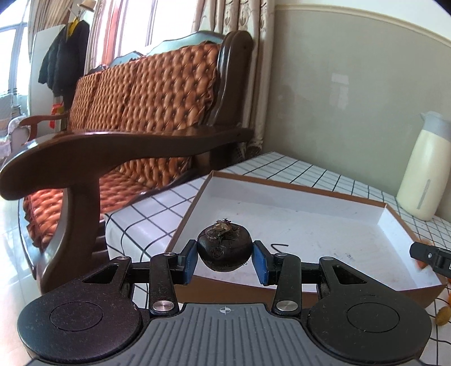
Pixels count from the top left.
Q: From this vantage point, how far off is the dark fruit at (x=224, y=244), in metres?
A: 0.136 metres
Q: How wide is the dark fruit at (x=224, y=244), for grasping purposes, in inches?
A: 1.5 inches
